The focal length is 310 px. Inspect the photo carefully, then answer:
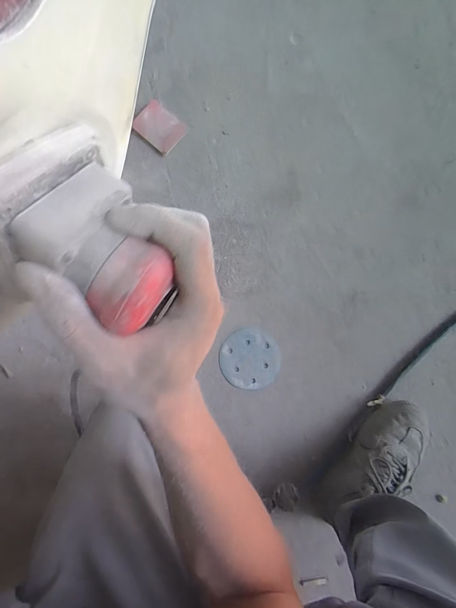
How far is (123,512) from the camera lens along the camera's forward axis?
1.135 feet

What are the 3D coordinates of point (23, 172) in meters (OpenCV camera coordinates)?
(-0.088, -0.056, 0.135)

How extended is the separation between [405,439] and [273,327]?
290 mm

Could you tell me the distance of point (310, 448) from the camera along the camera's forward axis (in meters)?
0.587

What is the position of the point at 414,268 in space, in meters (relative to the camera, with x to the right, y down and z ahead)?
(0.352, -0.066, 0.593)

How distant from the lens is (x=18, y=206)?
13.7 cm

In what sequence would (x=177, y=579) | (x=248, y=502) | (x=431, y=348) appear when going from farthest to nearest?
1. (x=431, y=348)
2. (x=177, y=579)
3. (x=248, y=502)

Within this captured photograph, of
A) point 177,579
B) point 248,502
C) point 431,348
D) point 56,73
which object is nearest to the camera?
point 56,73

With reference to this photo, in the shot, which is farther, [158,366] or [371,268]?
[371,268]

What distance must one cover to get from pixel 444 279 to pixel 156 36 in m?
0.751

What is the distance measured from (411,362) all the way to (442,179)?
0.347 m

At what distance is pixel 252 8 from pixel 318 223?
44.7 cm

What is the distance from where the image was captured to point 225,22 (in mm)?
638

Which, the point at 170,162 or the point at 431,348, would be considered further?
the point at 170,162

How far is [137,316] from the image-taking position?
160 millimetres

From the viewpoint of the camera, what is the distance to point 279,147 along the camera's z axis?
0.625 metres

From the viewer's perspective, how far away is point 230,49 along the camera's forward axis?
63.9cm

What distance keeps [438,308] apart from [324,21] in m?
0.600

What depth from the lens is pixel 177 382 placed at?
18.5cm

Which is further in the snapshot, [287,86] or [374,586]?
[287,86]

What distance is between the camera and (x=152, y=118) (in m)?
0.643

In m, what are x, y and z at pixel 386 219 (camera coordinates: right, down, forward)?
(0.303, -0.162, 0.603)

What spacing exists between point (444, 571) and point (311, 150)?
64.3 centimetres
